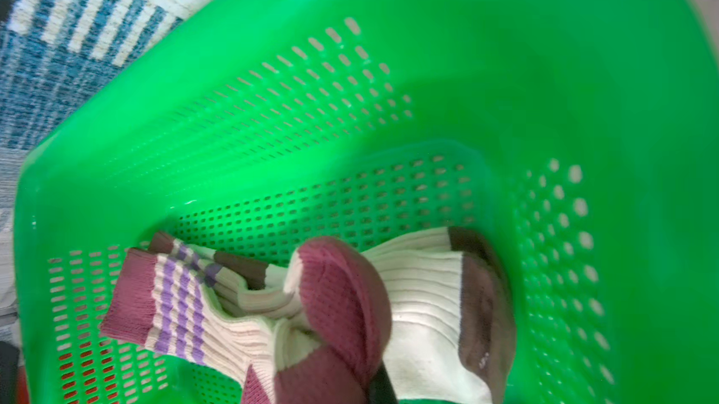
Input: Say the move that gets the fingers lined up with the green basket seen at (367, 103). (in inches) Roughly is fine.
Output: Right by 0 inches, up by 3 inches
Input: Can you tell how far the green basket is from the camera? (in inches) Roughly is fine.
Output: Around 6 inches
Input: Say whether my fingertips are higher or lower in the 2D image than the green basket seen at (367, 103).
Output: Lower
